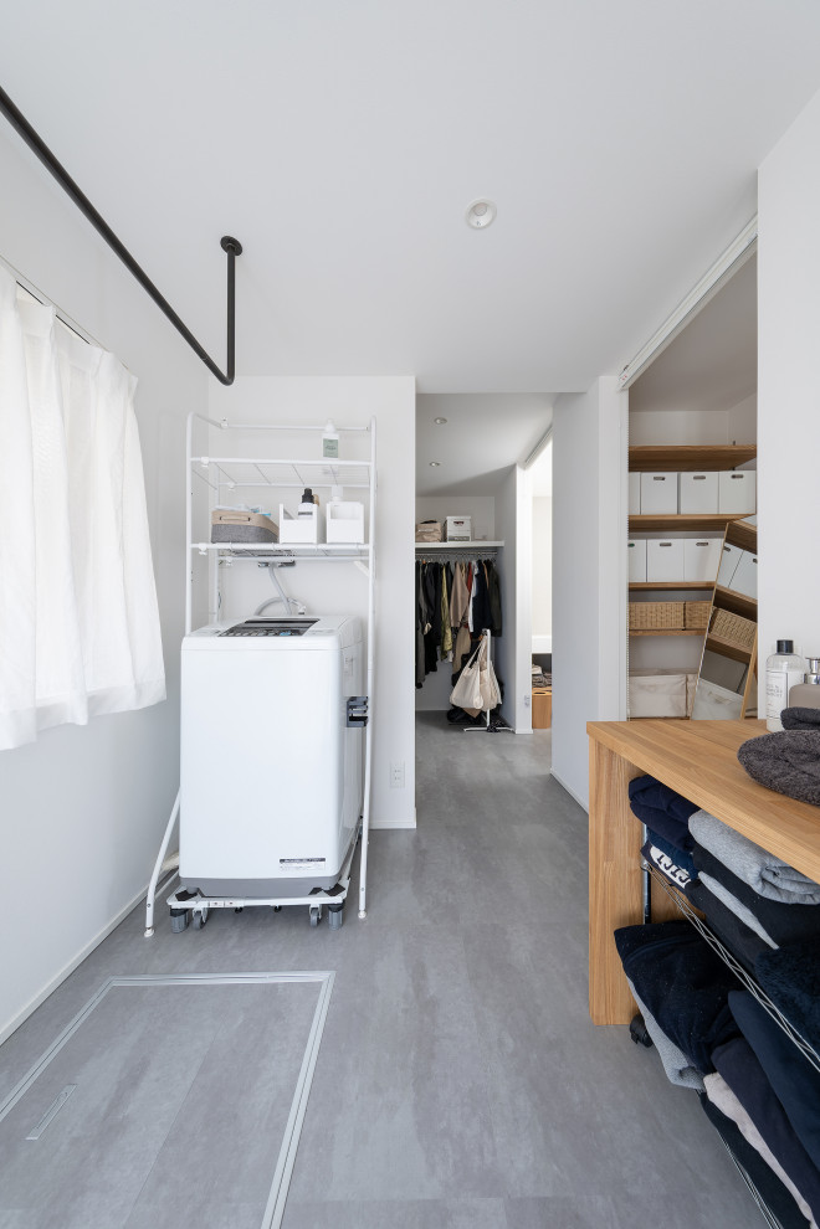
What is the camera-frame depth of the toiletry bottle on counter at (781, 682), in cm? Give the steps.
Opposite edges: (784, 639), (780, 731)
Actual size across the line of sight: about 20.0 cm
Apparent size = sqrt((784 - 780)^2 + (731 - 639)^2) = 92 px
Focal length: about 480 px
Distance from the camera = focal length * actual size / apparent size = 480 * 20.0 / 92 = 104.3 cm
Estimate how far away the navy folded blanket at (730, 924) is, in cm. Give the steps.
Opposite edges: (686, 887), (758, 958)
Actual size across the line of sight: about 17.1 cm
Apparent size = sqrt((758 - 686)^2 + (958 - 887)^2) = 101 px
Distance from the camera = focal length * actual size / apparent size = 480 * 17.1 / 101 = 81.3 cm
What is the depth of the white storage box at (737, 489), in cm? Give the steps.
Opposite edges: (738, 470), (738, 514)
Actual size across the line of sight: about 23.8 cm
Apparent size = 514 - 470 = 44 px
Distance from the camera = focal length * actual size / apparent size = 480 * 23.8 / 44 = 259.6 cm
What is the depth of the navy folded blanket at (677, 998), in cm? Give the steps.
Opposite edges: (614, 933), (713, 1069)
Actual size across the line of sight: about 32.5 cm
Apparent size = sqrt((713 - 614)^2 + (1069 - 933)^2) = 168 px
Distance from the camera = focal length * actual size / apparent size = 480 * 32.5 / 168 = 92.9 cm
